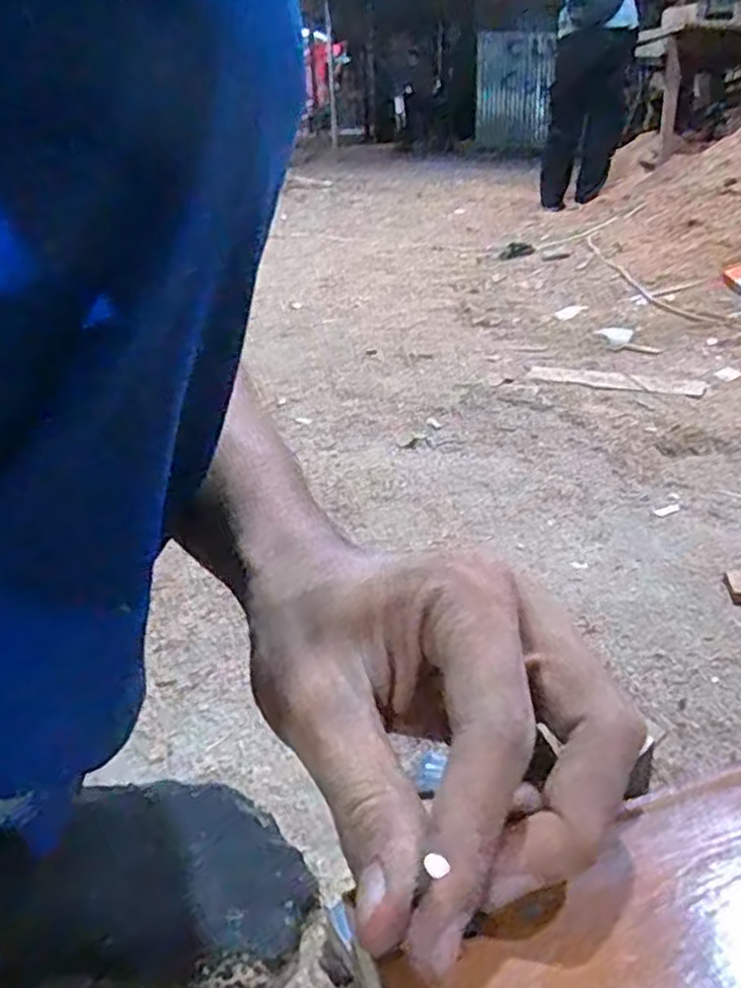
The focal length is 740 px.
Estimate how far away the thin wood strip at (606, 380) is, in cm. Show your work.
Endpoints: (526, 373), (706, 390)
Real size ≈ 31.9 cm
Size in pixels = sqrt((706 - 526)^2 + (390 - 373)^2) = 181 px
Depth = focal length * real size / size in pixels = 740 * 31.9 / 181 = 130.4 cm
